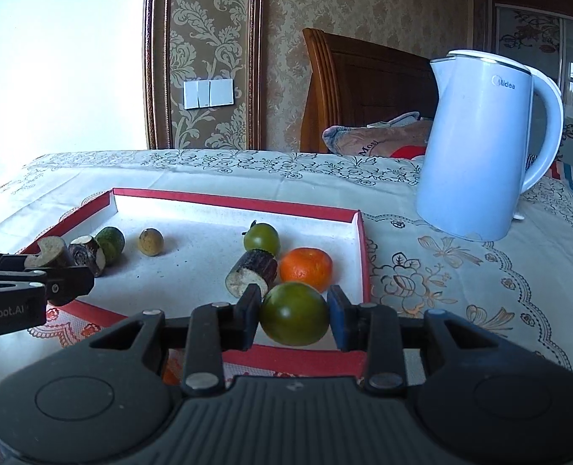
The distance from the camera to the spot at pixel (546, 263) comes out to 28.9 cm.
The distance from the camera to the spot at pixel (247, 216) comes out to 34.8 cm.
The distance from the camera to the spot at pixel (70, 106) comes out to 71.5 cm.
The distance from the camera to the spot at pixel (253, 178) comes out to 49.2 cm.
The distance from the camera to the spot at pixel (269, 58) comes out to 104.1 cm.
